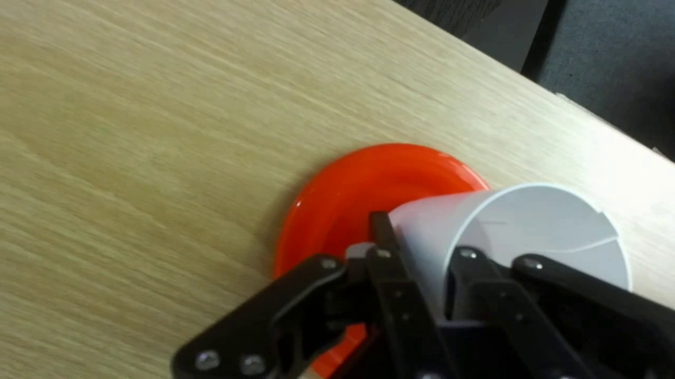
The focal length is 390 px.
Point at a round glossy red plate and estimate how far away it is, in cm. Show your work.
Pixel: (392, 174)
Endpoints: (280, 236), (450, 156)
Size in the image = √((450 − 280)² + (236 − 156)²) = 188 px
Actual size ≈ 10.1 cm
Depth = focal length × actual size ÷ size in the image = 390 × 10.1 ÷ 188 = 21.0 cm
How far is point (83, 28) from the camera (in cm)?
18.2
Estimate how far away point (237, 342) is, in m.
0.09
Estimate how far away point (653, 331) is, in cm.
9.3
